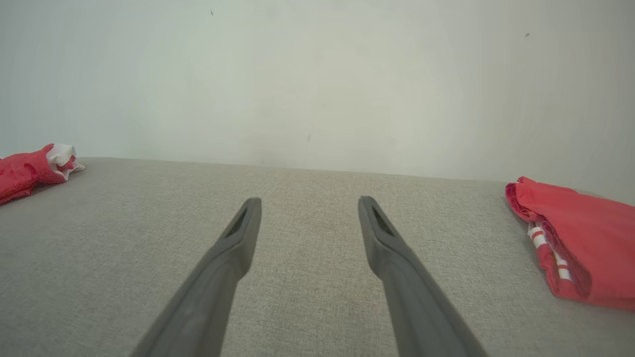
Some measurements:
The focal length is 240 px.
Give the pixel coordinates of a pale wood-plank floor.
No pale wood-plank floor in view.
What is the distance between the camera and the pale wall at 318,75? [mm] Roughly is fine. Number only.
484
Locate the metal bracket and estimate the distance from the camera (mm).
Metal bracket not found.
